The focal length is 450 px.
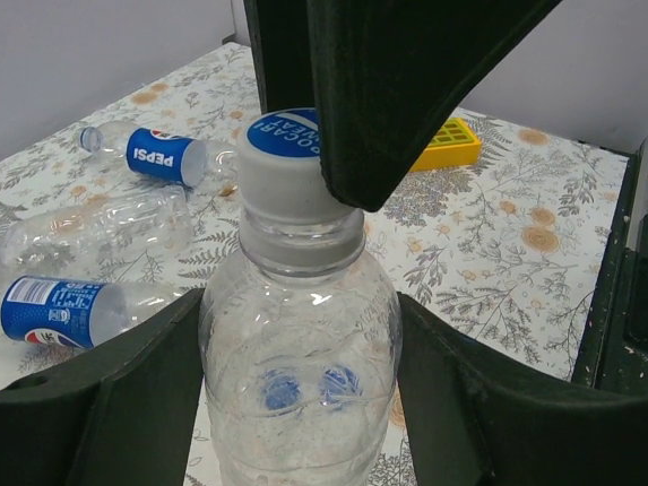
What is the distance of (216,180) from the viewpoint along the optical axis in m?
0.535

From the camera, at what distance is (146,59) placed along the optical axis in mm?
737

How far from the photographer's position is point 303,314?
0.357 feet

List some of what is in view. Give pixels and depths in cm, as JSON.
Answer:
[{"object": "upright bottle", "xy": [296, 391], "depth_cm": 11.4}]

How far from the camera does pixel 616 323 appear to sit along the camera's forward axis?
16.69 inches

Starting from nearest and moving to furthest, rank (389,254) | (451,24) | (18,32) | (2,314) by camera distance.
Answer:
(451,24) < (2,314) < (389,254) < (18,32)

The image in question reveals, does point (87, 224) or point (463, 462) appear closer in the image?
point (463, 462)

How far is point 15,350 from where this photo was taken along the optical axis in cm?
37.6

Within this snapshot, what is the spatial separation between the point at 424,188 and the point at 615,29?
0.336m

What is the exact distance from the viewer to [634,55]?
60.3cm

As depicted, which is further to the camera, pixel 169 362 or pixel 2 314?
pixel 2 314

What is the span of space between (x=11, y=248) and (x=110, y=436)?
473 millimetres

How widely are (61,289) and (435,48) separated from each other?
36.5 cm

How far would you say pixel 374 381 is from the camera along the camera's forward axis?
4.76 inches

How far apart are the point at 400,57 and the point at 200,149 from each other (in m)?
0.472

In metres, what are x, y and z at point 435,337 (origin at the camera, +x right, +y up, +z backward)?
(0.025, -0.022, -0.102)

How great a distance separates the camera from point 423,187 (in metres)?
0.558

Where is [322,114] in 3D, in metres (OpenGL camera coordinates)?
(0.000, 0.024, -0.082)
